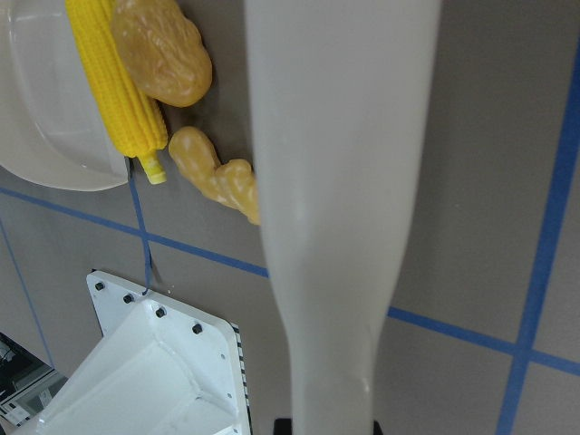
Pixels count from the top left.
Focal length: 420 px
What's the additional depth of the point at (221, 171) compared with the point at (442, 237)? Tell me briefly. 6.1 cm farther.
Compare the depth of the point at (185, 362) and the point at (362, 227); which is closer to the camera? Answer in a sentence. The point at (362, 227) is closer to the camera.
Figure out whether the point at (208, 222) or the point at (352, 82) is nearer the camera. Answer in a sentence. The point at (352, 82) is the nearer one.
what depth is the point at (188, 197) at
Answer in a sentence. The point at (188, 197) sits about 41.8 cm away.
